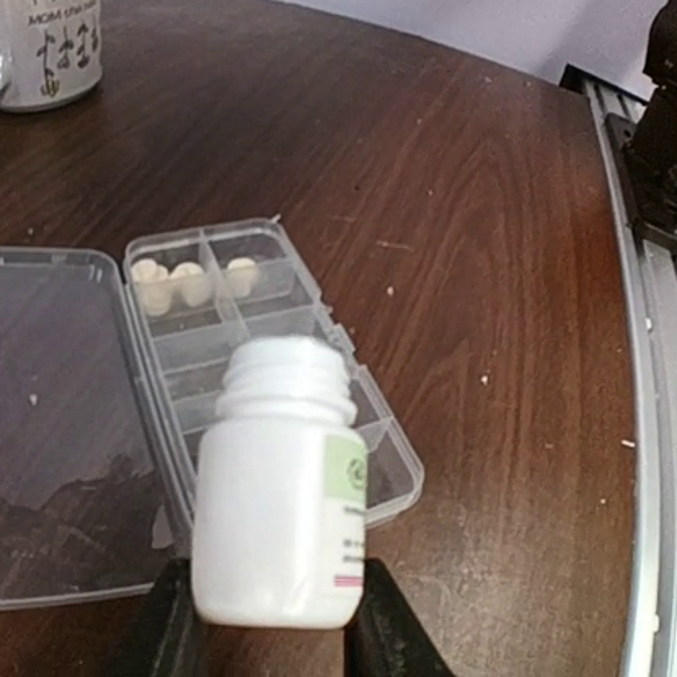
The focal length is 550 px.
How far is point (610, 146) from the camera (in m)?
0.378
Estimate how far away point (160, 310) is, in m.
0.203
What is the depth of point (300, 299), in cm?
20.6
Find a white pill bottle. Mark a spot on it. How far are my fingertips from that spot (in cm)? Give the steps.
Where the fingertips would meet: pixel (275, 586), depth ~ 9.3 cm
White pill bottle: pixel (281, 473), depth ~ 7.9 cm
Ahead = object depth - fingertip depth = 7.9 - 9.3 = -1.4 cm
Right of the fingertips ~ 0.1 cm
Down from the fingertips ~ -2.7 cm
Total distance = sqrt(ahead**2 + right**2 + down**2) = sqrt((-1.4)**2 + 0.1**2 + (-2.7)**2) = 3.0 cm
